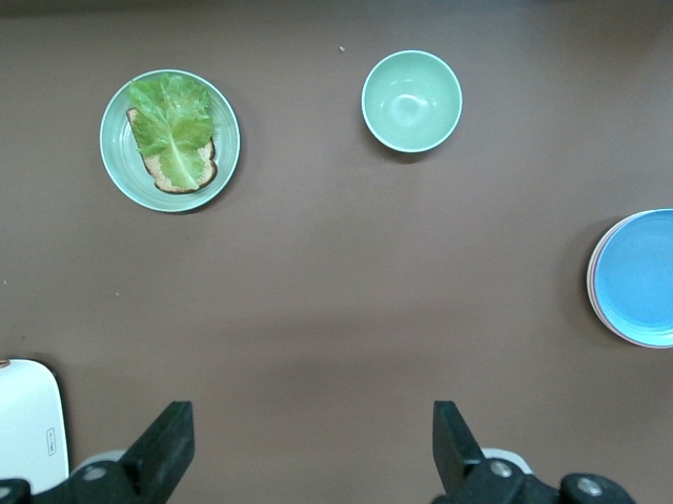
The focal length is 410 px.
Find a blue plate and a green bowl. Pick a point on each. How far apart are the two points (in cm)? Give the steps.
Blue plate: at (634, 263), depth ~ 58.7 cm
Green bowl: at (412, 97), depth ~ 58.1 cm
Difference across the image ~ 40.2 cm
Depth difference = 58.7 - 58.1 = 0.6 cm
Total distance = sqrt(difference across the image**2 + depth difference**2) = sqrt(40.2**2 + 0.6**2) = 40.2 cm
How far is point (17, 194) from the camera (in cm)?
60.6
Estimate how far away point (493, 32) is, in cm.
58.7
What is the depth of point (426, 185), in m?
0.60
